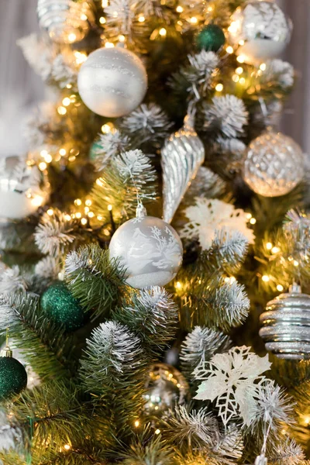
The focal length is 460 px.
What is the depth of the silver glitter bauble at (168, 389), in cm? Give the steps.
Edge pixels: (159, 363), (159, 415)
True span: about 6.4 cm
Apparent span = 415 - 363 = 52 px
Distance = focal length * true span / apparent span = 460 * 6.4 / 52 = 56.6 cm
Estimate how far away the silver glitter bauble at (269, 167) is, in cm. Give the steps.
Edge pixels: (273, 130), (273, 197)
True span: about 10.4 cm
Apparent span = 197 - 130 = 67 px
Distance = focal length * true span / apparent span = 460 * 10.4 / 67 = 71.4 cm
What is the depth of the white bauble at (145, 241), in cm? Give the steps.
Edge pixels: (117, 228), (175, 276)
True span: about 8.5 cm
Apparent span = sqrt((175 - 117)^2 + (276 - 228)^2) = 75 px
Distance = focal length * true span / apparent span = 460 * 8.5 / 75 = 52.1 cm
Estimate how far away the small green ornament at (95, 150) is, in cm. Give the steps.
Edge pixels: (100, 141), (89, 157)
True span: about 2.9 cm
Apparent span = sqrt((100 - 89)^2 + (157 - 141)^2) = 19 px
Distance = focal length * true span / apparent span = 460 * 2.9 / 19 = 70.2 cm
